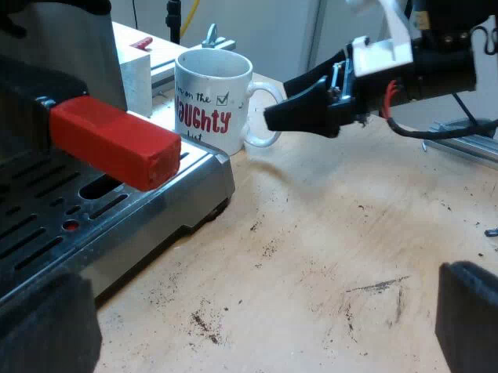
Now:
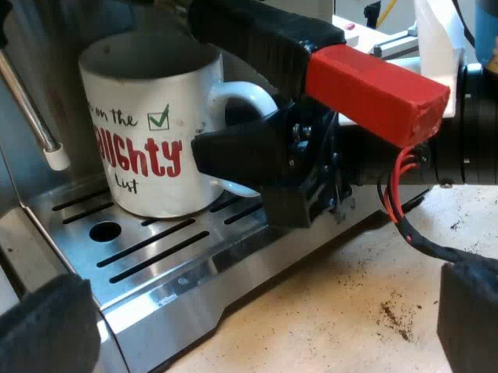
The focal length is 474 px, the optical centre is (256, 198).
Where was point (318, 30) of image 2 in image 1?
[57, 84]
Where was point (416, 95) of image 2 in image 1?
[147, 147]
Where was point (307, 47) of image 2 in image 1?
[44, 103]
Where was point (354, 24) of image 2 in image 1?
[151, 38]
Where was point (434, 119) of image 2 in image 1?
[168, 165]
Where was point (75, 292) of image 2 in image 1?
on the gripper
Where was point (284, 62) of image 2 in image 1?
[25, 117]
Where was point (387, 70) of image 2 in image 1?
[124, 124]
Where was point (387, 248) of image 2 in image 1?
[195, 259]
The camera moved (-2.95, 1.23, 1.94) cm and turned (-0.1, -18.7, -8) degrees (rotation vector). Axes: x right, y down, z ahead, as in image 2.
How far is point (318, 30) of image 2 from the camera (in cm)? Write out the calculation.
Match in image 1: (57, 84)
Lens distortion: small
Without the rotation = (57, 84) rotated by (0.1, 18.7, 8) degrees = (238, 77)
Shift in x = 238 − 318 = -80 px
Pixels from centre = 238 − 256 = -18 px
Depth = (focal length × move right − pixels from centre × move ahead) ÷ shift = (474 × (-2.95) − (-18) × 1.94) ÷ (-80) = (-1398.3 − (-34.92)) ÷ (-80) = -1363.38 ÷ (-80) = 17.0 cm
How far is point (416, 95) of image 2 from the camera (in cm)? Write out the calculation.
Match in image 1: (147, 147)
Lens distortion: small
Without the rotation = (147, 147) rotated by (0.1, 18.7, 8) degrees = (311, 143)
Shift in x = 311 − 416 = -105 px
Pixels from centre = 311 − 256 = 55 px
Depth = (focal length × move right − pixels from centre × move ahead) ÷ shift = (474 × (-2.95) − 55 × 1.94) ÷ (-105) = (-1398.3 − 106.7) ÷ (-105) = -1505 ÷ (-105) = 14.3 cm
